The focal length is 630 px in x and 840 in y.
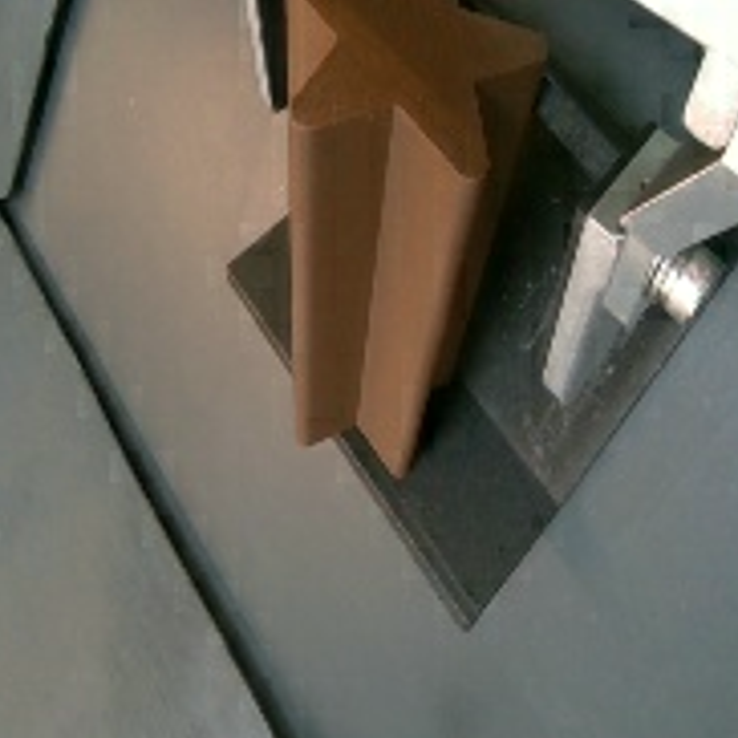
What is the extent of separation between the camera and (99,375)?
13.19 inches

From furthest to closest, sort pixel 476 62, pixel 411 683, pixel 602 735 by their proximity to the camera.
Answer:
1. pixel 411 683
2. pixel 602 735
3. pixel 476 62

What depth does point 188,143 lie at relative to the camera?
277 mm

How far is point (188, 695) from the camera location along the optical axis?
0.921ft

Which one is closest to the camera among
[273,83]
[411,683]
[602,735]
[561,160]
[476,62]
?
[476,62]

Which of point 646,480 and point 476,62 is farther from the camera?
point 646,480

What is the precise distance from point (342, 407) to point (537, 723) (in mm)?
108

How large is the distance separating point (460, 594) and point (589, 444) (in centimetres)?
5.1

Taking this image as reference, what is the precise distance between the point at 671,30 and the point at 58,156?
0.299 m

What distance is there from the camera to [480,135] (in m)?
0.111

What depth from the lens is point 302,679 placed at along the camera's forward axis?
27.6 centimetres

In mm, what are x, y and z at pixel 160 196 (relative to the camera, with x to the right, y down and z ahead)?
(-96, -60, 292)

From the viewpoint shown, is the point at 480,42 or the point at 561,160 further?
the point at 561,160

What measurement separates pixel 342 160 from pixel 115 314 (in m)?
0.239

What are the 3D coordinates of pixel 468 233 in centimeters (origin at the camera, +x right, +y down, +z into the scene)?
(1.9, -1.9, 11.8)

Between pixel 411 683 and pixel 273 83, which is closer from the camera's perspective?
pixel 273 83

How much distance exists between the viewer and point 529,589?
0.692ft

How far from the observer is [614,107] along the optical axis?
0.582 ft

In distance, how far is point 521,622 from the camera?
21.4 centimetres

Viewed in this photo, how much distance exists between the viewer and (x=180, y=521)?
310 mm

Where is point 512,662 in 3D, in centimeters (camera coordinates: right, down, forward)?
(4.9, 7.5, 21.8)

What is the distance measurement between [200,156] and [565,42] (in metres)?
0.160

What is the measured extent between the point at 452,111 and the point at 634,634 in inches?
5.56
